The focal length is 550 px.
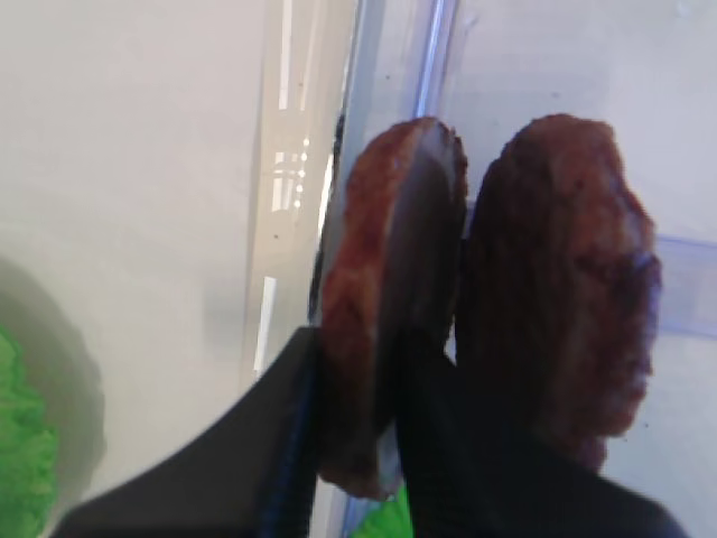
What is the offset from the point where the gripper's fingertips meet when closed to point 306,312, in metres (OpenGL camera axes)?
(-0.019, 0.005, -0.064)

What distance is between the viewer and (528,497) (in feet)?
0.193

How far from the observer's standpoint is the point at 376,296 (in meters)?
0.101

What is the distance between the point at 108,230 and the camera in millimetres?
177

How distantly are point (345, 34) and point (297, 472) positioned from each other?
0.135 meters

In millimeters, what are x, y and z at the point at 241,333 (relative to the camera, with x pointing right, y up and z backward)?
(-41, -28, -187)

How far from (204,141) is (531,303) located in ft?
0.373

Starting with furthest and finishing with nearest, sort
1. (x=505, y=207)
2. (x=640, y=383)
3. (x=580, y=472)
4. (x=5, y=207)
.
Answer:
(x=5, y=207), (x=505, y=207), (x=640, y=383), (x=580, y=472)

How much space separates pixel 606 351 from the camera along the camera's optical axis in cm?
9.3

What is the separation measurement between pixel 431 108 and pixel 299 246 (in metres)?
0.062

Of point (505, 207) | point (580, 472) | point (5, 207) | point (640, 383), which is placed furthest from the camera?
point (5, 207)

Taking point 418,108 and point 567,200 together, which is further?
point 418,108

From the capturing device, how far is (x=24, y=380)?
0.538 ft

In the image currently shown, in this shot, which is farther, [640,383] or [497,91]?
[497,91]

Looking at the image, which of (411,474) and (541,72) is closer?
(411,474)

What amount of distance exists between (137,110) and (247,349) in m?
0.085

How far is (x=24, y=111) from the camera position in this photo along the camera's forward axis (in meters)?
0.169

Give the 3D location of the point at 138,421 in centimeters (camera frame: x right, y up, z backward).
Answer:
(-7.7, -5.9, -19.1)

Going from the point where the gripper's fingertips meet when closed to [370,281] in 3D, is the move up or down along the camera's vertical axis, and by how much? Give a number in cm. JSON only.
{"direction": "up", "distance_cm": 2.0}

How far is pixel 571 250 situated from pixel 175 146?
127 mm

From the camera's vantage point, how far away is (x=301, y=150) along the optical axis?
17.6 centimetres

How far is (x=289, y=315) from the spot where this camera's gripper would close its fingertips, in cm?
6.9

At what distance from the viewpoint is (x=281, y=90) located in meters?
0.172

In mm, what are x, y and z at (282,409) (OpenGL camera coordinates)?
(-12, -24, -84)

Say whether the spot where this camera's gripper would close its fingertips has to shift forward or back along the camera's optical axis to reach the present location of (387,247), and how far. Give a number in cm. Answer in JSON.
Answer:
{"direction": "back", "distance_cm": 2.0}

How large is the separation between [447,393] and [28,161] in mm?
153

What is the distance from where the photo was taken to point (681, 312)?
19.5cm
